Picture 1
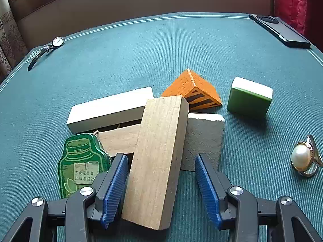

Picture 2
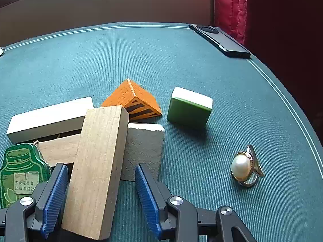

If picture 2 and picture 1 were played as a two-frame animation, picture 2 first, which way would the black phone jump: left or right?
Right.
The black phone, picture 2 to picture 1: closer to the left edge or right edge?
Right edge.
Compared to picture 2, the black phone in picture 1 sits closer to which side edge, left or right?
Right.
